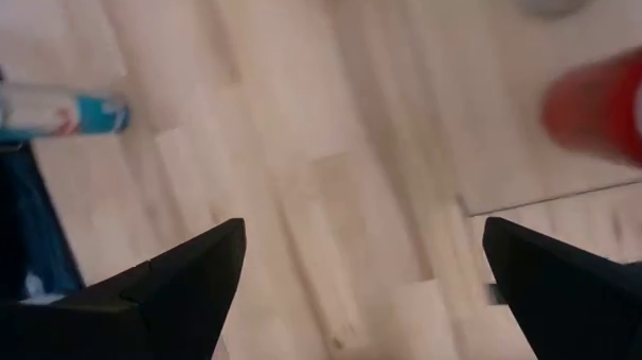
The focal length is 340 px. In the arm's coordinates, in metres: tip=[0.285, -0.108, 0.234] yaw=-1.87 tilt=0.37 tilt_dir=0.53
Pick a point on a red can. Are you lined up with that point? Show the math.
Red can: pixel (614, 106)
Going straight down, the gripper lands at: (415, 165)
Error right in the image: about 0.099 m
Error up in the image: about 0.044 m
Image right, in the arm's axes = (cos(yaw), sin(yaw)) = (cos(-1.87), sin(-1.87)) = (-0.295, -0.956)
Image up, in the arm's axes = (-sin(yaw), cos(yaw)) = (0.956, -0.295)
Move = error right * image right + error up * image up = 0.099 * (-0.295, -0.956) + 0.044 * (0.956, -0.295) = (0.013, -0.108) m
Goal = tip + move = (0.285, -0.108) + (0.013, -0.108) = (0.298, -0.216) m
Distance to move = sqrt(0.013^2 + (-0.108)^2) = 0.109 m
Lined up (within 0.02 m)? 0.109 >= 0.02, so no
